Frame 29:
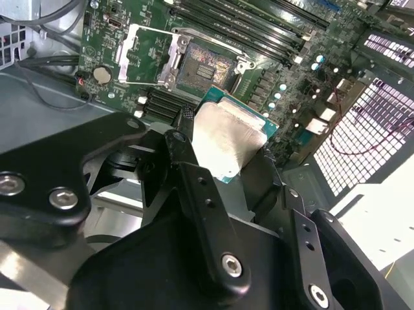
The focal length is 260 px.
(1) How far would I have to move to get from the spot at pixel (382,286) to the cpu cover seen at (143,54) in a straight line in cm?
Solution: 29.4 centimeters
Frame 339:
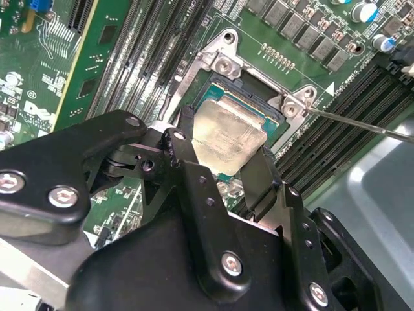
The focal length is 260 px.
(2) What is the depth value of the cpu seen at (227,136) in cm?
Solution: 14.5 centimeters
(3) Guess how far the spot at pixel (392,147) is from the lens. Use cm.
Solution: 16.2 centimeters
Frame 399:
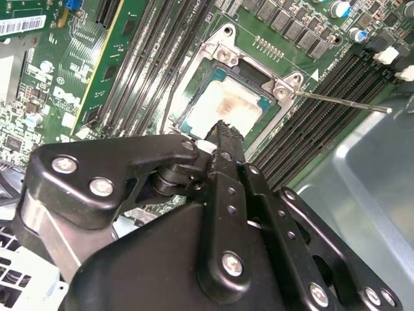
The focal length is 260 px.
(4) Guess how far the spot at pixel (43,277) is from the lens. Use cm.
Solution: 23.1 centimeters
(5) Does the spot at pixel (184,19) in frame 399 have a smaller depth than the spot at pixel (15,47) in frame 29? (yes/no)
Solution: yes
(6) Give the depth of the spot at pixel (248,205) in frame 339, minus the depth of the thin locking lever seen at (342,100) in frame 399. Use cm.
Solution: -4.1 centimeters
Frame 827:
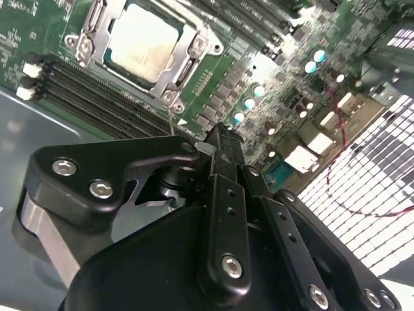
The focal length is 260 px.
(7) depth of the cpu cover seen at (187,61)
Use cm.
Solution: 19.1 centimeters
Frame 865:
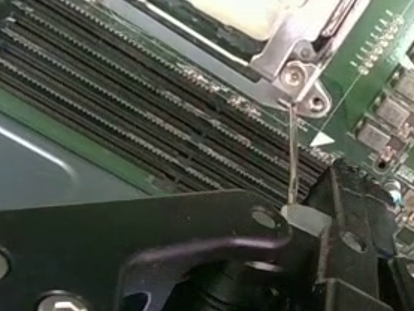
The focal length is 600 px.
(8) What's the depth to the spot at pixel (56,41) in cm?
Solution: 20.7 centimeters
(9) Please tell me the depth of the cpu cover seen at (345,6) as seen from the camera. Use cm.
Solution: 18.5 centimeters
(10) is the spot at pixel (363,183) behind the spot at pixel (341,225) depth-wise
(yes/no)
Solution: yes
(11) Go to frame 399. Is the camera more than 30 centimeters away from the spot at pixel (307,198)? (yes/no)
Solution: no
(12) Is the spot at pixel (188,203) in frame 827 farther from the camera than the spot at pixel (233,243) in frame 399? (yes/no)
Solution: yes
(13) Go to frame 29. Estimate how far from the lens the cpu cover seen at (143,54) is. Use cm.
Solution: 29.5 centimeters
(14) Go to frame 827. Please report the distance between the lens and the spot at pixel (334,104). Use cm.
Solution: 20.0 centimeters
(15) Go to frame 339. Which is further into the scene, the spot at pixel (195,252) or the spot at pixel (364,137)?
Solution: the spot at pixel (364,137)
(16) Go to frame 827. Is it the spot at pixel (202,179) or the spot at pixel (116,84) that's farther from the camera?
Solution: the spot at pixel (116,84)
